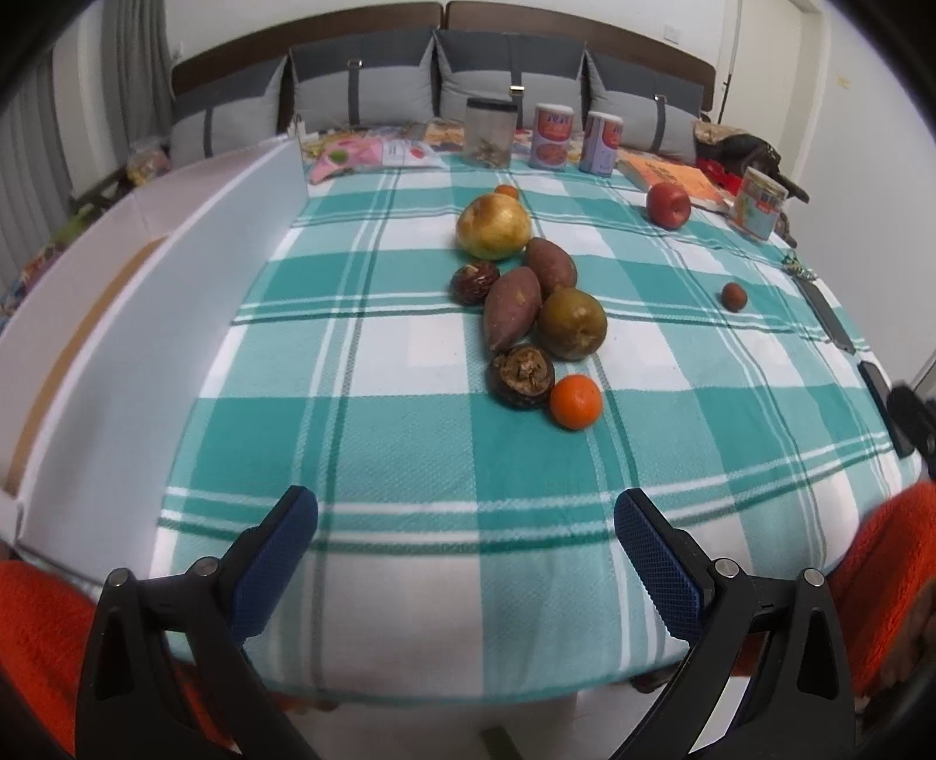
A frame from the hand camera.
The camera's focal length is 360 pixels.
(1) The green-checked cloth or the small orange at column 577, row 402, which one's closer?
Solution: The green-checked cloth
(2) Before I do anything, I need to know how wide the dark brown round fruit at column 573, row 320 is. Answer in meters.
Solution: 0.048 m
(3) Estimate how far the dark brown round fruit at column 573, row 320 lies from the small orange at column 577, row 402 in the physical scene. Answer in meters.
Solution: 0.056 m
